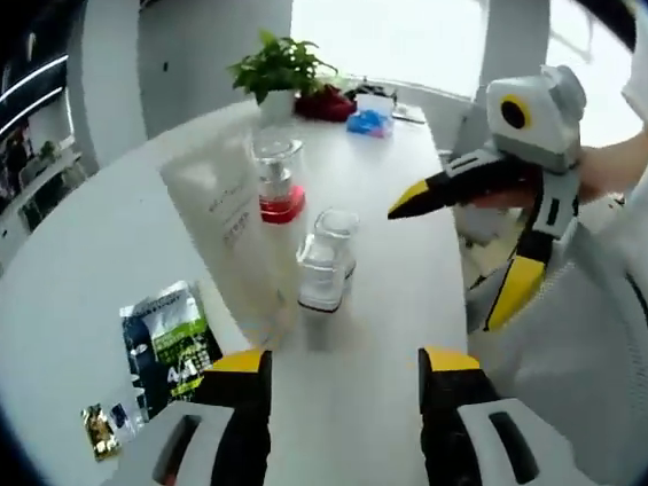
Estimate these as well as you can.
(1) What depth would a depth sensor at the camera report for the potted plant seen at (x=280, y=67)? No need to be exact.
Solution: 688 mm.
(2) How far is the point at (x=392, y=56) from where the picture was taken? No need to be exact.
Solution: 1585 mm.
(3) Tell me whether the point at (x=155, y=375) is closer to the camera than the point at (x=431, y=139).
Solution: Yes.
(4) What distance is the point at (x=369, y=51) from the camera at? No need to be exact.
Solution: 1603 mm.
(5) Is the point at (x=279, y=332) less than 300 mm away from where the picture was taken?
Solution: Yes.
(6) how far is it the potted plant seen at (x=280, y=67) to the point at (x=279, y=332)
No need to be exact.
Solution: 864 mm.
(7) So is the point at (x=166, y=116) further from the camera than 1000 mm, would you say?
Solution: Yes.
